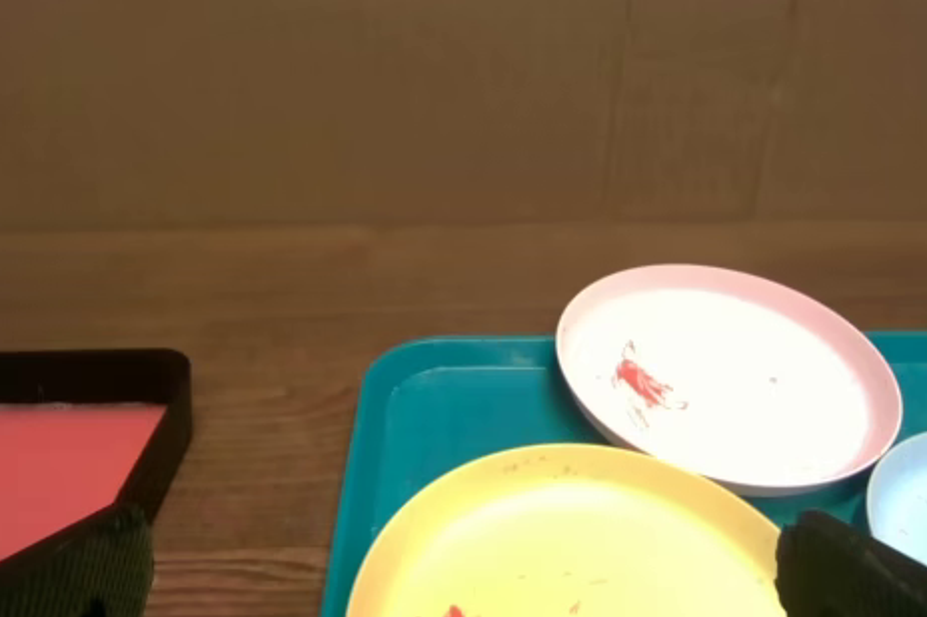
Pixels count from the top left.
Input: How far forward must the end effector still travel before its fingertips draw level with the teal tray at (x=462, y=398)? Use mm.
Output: I'd say 250 mm.
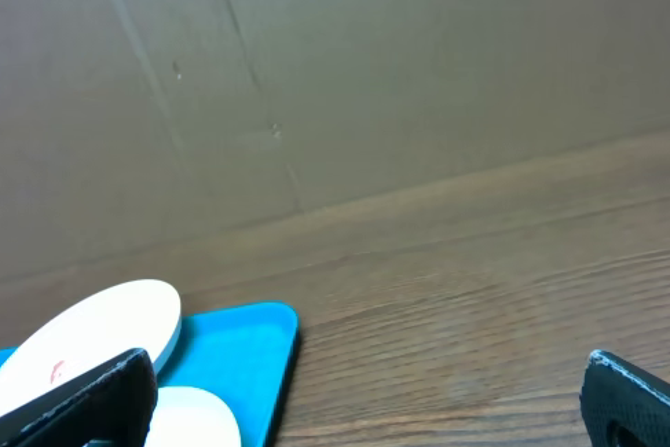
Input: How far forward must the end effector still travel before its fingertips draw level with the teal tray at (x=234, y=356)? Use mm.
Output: I'd say 233 mm.
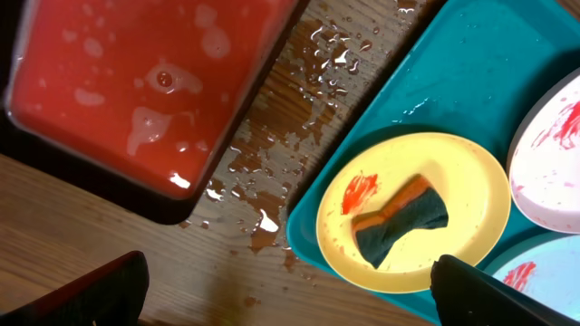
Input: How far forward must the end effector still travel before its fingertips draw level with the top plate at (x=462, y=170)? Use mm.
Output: I'd say 180 mm.
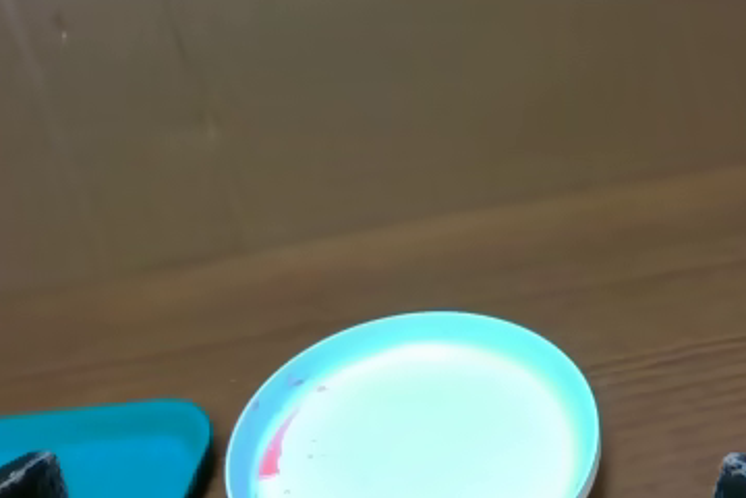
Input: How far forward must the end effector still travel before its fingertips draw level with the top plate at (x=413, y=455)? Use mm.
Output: I'd say 195 mm.
